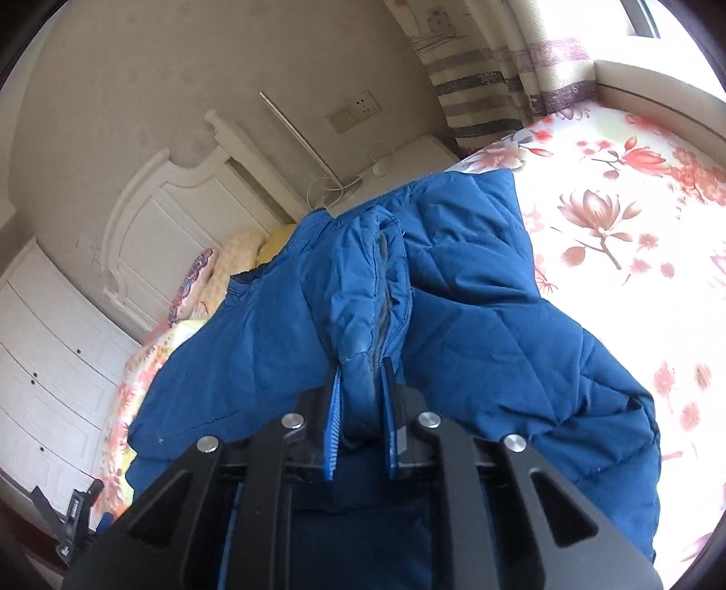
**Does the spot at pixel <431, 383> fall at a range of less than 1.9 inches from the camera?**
No.

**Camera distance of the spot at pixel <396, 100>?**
30.4 inches.

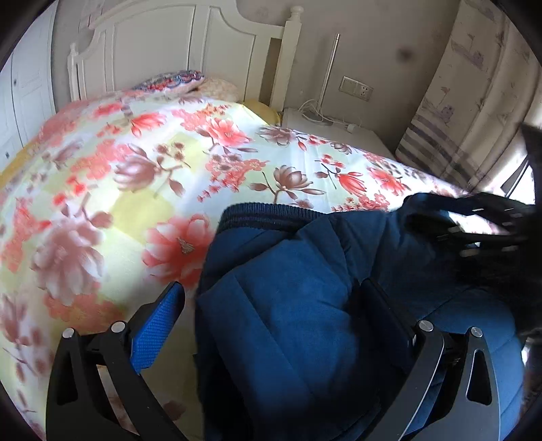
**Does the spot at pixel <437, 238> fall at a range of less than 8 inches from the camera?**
Yes.

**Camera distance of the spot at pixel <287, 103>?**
37.3 inches.

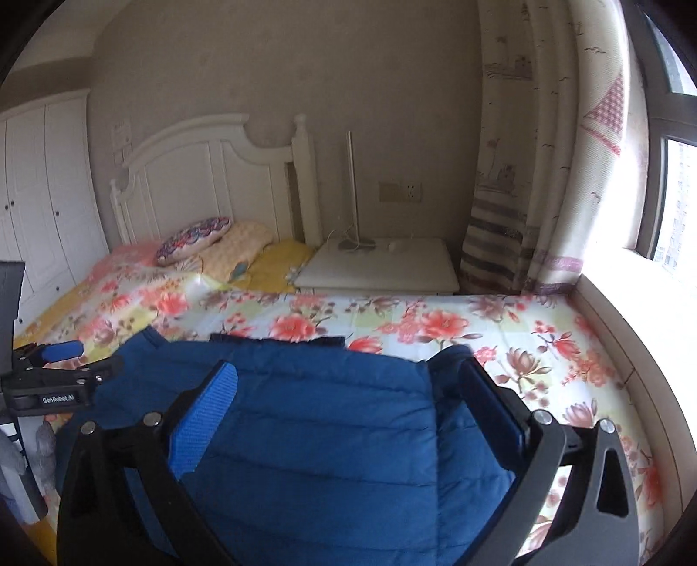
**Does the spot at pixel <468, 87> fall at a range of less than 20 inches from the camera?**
No.

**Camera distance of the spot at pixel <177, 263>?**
36.8 inches.

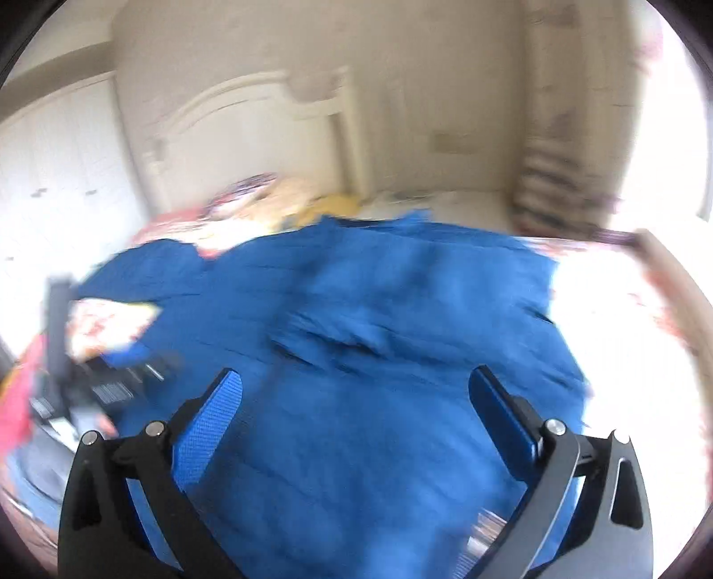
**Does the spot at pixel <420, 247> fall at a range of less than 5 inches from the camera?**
No.

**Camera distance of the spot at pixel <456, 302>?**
8.5 inches.

